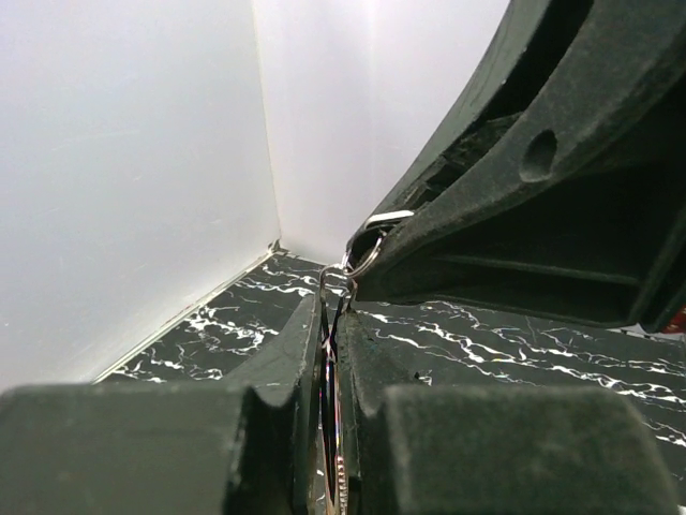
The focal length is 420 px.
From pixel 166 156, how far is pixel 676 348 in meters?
0.805

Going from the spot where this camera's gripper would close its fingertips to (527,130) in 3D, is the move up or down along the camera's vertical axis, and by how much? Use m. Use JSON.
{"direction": "up", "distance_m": 0.042}

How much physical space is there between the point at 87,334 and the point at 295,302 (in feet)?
1.051

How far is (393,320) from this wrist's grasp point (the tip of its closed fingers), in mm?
535

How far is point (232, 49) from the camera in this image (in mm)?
721

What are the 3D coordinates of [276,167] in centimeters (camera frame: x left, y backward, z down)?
(12.3, -87.6, -19.2)

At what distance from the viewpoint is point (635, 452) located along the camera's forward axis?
0.031 meters

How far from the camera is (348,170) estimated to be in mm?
779

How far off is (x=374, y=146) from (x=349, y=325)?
651 mm

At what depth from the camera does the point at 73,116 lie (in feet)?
1.772

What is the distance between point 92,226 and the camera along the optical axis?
0.590 metres

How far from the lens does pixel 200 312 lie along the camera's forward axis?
0.725 metres

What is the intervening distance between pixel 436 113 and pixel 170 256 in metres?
0.495

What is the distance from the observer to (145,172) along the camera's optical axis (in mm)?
645

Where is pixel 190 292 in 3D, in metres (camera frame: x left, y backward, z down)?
(0.263, -0.761, 0.058)

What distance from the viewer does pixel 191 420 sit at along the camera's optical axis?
0.107 feet

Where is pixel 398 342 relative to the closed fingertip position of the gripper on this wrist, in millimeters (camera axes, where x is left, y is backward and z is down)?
(-95, -475, 103)

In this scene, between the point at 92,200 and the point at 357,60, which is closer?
the point at 92,200

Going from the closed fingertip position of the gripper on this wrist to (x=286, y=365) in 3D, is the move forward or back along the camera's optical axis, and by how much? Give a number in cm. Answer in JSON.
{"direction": "back", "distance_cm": 6.0}

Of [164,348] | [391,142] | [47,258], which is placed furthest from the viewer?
[391,142]

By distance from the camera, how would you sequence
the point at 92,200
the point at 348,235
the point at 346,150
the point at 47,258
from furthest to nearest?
the point at 348,235 > the point at 346,150 > the point at 92,200 > the point at 47,258

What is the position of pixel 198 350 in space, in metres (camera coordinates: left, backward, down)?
(0.207, -0.637, 0.137)

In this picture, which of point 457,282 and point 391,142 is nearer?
point 457,282

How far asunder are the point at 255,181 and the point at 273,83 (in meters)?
0.193

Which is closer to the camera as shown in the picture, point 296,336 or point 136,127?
point 296,336

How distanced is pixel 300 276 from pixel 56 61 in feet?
1.617

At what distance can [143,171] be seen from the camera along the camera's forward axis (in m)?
0.641
